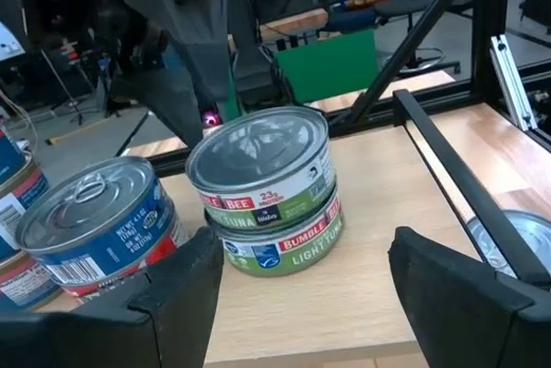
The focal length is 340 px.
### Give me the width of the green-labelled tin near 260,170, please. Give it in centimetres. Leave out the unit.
7.2

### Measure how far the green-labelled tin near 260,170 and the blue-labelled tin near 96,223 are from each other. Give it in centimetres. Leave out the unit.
9.1

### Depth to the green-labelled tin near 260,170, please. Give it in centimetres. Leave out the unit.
17.7

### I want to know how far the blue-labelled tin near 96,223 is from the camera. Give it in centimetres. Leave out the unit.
18.1

